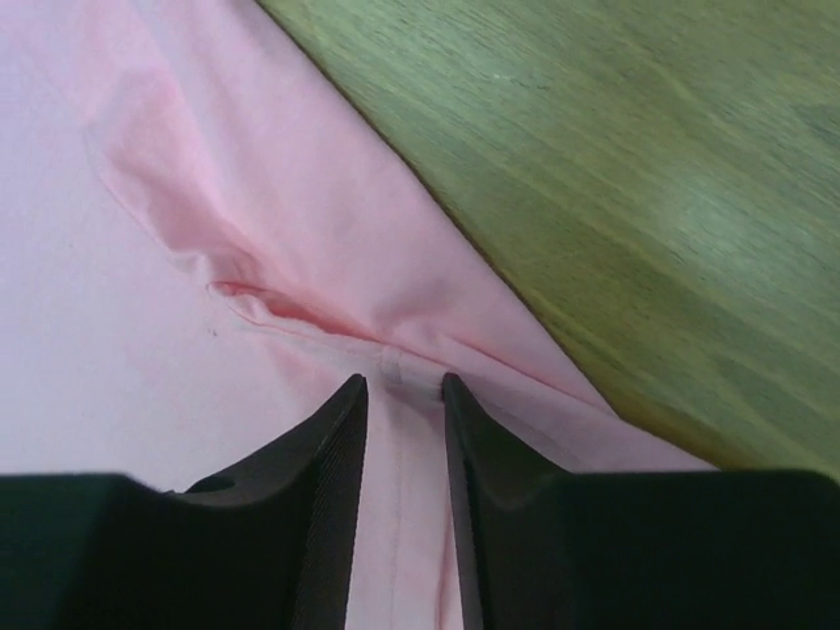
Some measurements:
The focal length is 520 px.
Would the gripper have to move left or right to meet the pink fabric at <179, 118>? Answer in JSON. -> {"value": "left"}
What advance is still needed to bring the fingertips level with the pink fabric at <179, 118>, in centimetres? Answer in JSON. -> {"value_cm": 7.7}
